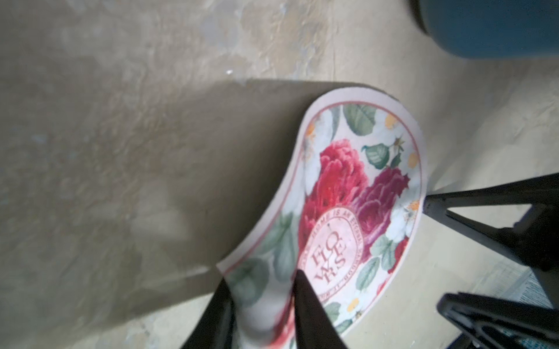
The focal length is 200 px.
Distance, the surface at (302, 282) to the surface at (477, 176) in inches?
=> 7.7
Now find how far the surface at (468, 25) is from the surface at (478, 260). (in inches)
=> 12.1
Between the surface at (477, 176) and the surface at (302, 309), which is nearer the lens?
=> surface at (302, 309)
